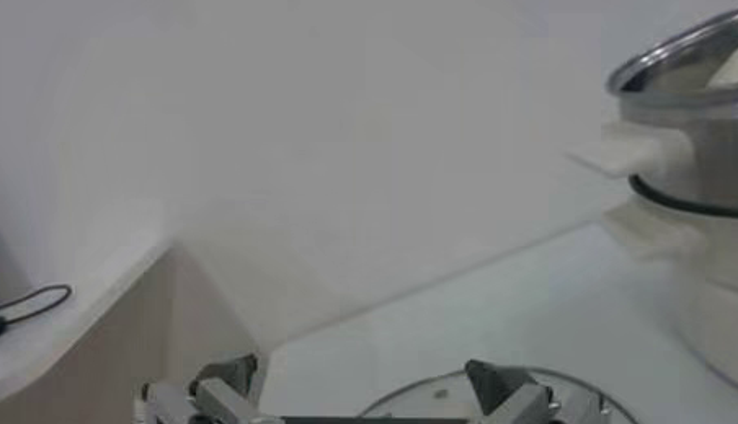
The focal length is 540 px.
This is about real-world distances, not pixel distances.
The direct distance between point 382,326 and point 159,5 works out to 466 mm.
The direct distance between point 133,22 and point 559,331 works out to 582 mm.
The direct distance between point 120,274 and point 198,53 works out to 275 mm.
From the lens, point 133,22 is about 626 mm away.
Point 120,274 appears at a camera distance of 566 mm.
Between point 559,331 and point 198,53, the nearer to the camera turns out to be point 559,331.
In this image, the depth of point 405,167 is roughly 678 mm.
